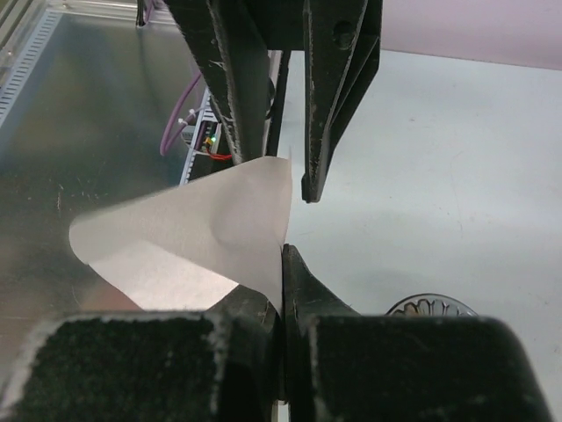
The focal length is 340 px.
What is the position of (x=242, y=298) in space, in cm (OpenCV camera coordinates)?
(-1.1, 2.2, 8.9)

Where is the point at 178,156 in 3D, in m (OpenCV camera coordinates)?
(-0.181, -0.096, 0.585)

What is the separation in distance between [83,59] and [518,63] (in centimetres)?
92.0

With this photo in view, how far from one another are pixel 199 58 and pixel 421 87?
0.636 m

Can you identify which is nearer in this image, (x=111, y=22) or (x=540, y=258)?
(x=540, y=258)

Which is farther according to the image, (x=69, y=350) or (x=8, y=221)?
(x=8, y=221)

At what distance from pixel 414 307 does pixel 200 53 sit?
27.3 centimetres

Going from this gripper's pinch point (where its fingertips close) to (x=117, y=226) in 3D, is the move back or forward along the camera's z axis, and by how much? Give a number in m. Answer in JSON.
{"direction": "back", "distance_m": 0.021}

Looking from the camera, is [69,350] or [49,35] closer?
[69,350]

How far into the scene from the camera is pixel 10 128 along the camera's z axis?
59.7 centimetres

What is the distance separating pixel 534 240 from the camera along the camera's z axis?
546 millimetres

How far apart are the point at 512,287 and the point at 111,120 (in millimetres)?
717

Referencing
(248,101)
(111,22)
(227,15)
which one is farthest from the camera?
(111,22)

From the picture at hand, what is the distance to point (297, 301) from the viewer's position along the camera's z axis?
0.283ft

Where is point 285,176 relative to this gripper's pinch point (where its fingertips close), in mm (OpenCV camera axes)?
(2, -35, 17)

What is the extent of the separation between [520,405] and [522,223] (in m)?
0.644

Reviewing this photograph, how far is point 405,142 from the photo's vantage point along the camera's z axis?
2.010 feet

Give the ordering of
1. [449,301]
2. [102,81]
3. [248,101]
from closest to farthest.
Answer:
[248,101], [449,301], [102,81]

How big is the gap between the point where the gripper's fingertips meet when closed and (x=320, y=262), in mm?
380

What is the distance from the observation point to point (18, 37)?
2.235 feet

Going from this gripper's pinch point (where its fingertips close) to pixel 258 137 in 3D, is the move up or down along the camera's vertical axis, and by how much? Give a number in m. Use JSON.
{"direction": "up", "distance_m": 0.055}

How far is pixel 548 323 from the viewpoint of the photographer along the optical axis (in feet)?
1.621

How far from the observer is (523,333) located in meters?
0.488

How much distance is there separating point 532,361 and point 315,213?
14.55 inches

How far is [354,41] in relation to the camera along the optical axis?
0.118 m

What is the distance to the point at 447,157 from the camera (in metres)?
0.603

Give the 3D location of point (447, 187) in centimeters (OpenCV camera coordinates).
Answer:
(27.5, -4.3, 57.9)
